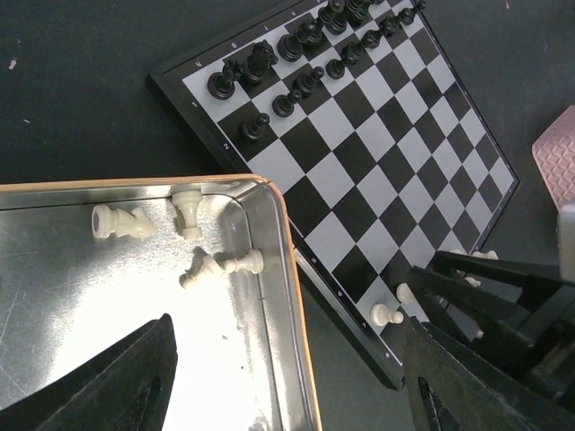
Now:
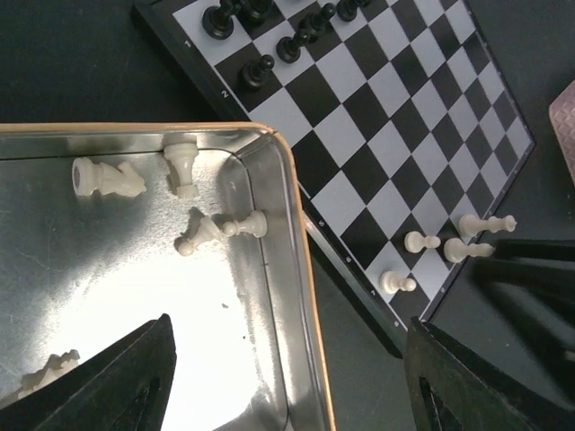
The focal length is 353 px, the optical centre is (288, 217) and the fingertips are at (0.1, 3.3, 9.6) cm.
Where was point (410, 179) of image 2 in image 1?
[397, 217]
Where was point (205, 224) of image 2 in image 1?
[207, 262]
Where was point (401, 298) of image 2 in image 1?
[390, 331]
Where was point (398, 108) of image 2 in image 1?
[384, 153]
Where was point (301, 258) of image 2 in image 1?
[292, 291]
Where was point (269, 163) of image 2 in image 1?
[265, 208]
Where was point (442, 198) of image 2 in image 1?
[429, 235]
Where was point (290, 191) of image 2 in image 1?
[283, 232]
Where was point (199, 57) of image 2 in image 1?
[204, 115]
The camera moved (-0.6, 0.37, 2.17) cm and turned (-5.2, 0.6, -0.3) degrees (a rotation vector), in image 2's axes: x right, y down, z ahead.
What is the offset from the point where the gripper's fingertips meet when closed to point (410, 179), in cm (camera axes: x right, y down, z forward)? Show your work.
Match in image 1: (397, 217)
Lens distortion: small
Without the rotation = (397, 217) rotated by (5.2, -0.6, 0.3) degrees = (393, 185)
Disparity in x = 393 - 410 = -17 px
Pixels from centre = 393 - 288 = 105 px
Depth = (focal length × move right - pixels from centre × move ahead) / disparity = (353 × (-0.6) - 105 × 2.17) / (-17) = (-211.8 - 227.85) / (-17) = -439.65 / (-17) = 25.9 cm
Right of the camera = (x - centre x) × depth / focal length = (410 - 288) × 25.9 / 353 = 9.0 cm
Down from the camera = (y - centre y) × depth / focal length = (179 - 217) × 25.9 / 353 = -2.8 cm
Offset = (right, down, depth) - fingertips = (9.0, -2.8, 25.9) - (0.1, 3.3, 9.6) = (8.9, -6.1, 16.3) cm
Between the fingers? no
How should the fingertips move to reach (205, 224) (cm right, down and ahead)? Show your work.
Match in image 1: (207, 262)
Lens distortion: small
Without the rotation = (207, 262) rotated by (5.2, -0.6, 0.3) degrees = (204, 229)
Disparity in y = 229 - 224 = 5 px, too small to triangulate
Depth by eye ≈ 18.8 cm
Right of the camera = (x - centre x) × depth / focal length = (205 - 288) × 18.8 / 353 = -4.4 cm
Down from the camera = (y - centre y) × depth / focal length = (224 - 217) × 18.8 / 353 = 0.4 cm
Offset = (right, down, depth) - fingertips = (-4.4, 0.4, 18.8) - (0.1, 3.3, 9.6) = (-4.5, -2.9, 9.2) cm
Between the fingers? no
